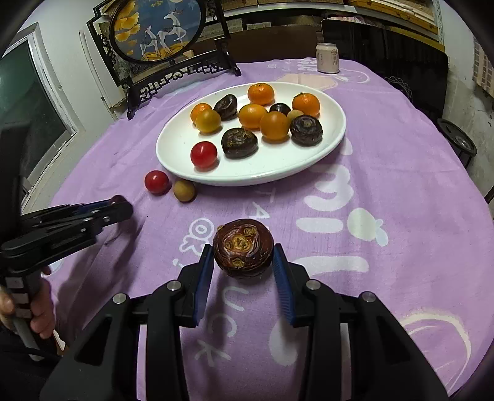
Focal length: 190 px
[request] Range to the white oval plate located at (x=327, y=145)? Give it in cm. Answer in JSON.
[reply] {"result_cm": 17.0}
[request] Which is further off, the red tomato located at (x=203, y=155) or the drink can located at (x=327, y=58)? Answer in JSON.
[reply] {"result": "drink can"}
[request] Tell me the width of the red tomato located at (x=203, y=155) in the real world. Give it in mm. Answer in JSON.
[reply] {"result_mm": 30}
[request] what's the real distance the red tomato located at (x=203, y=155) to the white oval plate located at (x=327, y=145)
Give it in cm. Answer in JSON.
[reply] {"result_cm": 12.8}
